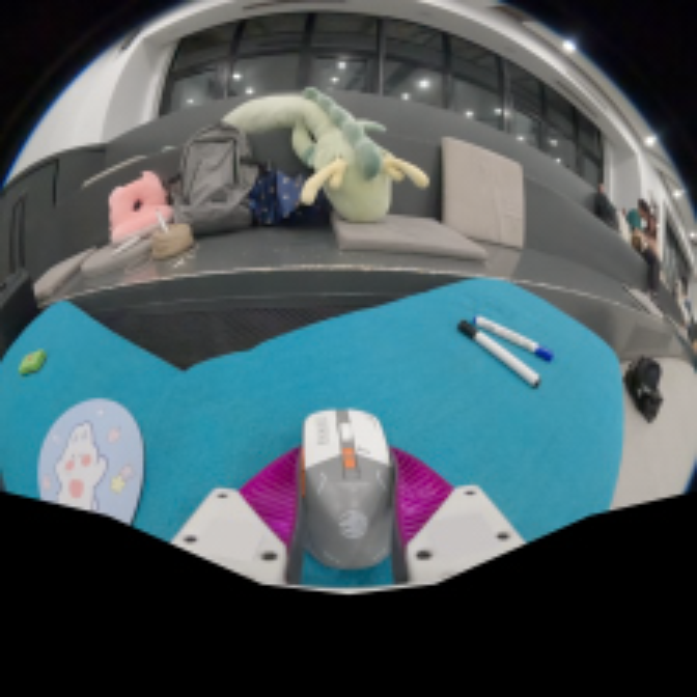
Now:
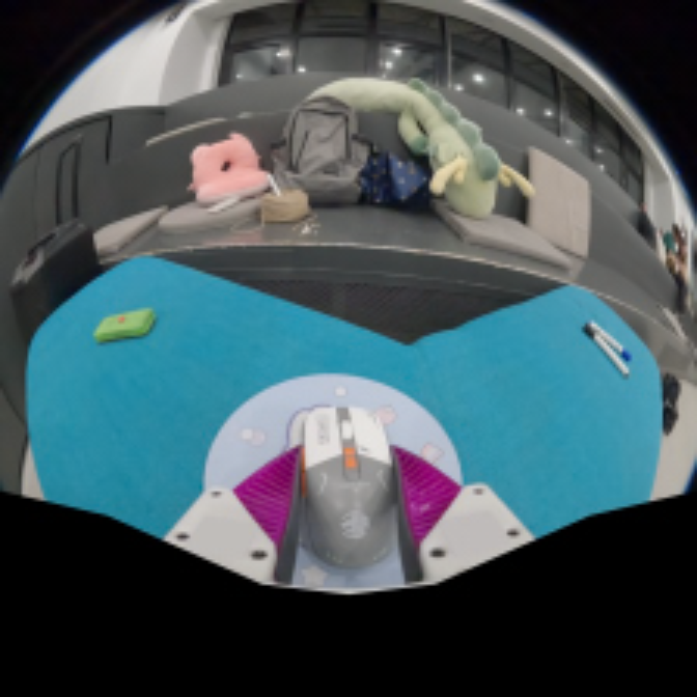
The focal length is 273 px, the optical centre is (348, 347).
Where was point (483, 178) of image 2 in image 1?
[367, 177]
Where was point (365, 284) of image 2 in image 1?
[225, 310]
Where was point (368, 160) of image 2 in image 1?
[256, 181]
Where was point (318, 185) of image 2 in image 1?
[205, 215]
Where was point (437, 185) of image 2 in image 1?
[309, 193]
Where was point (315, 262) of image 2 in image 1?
[178, 294]
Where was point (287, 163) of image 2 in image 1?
[182, 196]
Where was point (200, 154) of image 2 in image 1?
[116, 196]
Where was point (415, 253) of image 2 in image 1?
[267, 271]
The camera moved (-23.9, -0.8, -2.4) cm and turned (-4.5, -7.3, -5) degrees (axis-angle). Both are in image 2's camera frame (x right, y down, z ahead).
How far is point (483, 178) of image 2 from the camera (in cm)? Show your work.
Match in image 1: (367, 177)
Lens distortion: too large to triangulate
Depth ≈ 64.7 cm
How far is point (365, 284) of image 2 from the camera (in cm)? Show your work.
Match in image 1: (225, 310)
Lens distortion: too large to triangulate
Depth ≈ 62.9 cm
